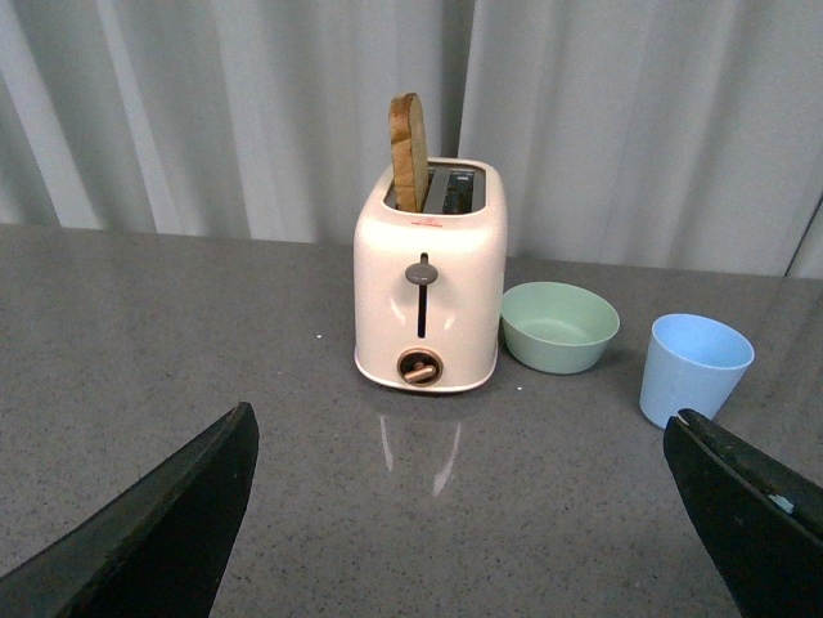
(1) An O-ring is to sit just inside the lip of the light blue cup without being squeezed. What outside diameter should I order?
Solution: approx. 0.073 meters
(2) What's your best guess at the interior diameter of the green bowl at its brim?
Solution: approx. 0.116 meters
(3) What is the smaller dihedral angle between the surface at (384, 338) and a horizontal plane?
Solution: approx. 89 degrees
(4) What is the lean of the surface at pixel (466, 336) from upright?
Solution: approx. 1 degree
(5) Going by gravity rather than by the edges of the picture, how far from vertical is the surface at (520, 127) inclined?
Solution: approx. 3 degrees
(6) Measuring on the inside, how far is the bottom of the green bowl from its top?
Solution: approx. 0.040 meters
